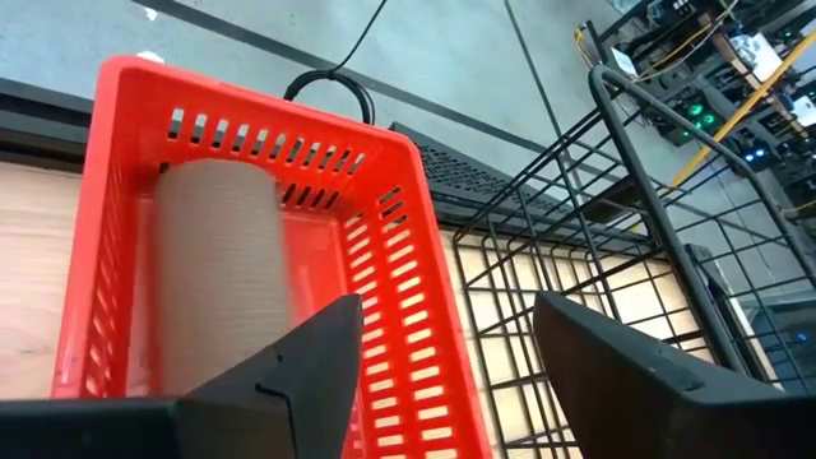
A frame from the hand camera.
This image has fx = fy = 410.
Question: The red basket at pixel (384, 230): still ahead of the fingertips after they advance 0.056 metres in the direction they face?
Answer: Yes

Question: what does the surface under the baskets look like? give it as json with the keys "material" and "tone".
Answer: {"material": "wood-like", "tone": "light"}

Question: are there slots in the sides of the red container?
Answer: yes, its sides have rows of slots.

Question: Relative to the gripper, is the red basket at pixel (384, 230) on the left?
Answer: Yes

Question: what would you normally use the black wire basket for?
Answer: it's normally used for holding and storing items.

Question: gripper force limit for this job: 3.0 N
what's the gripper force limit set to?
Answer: 3.0 N

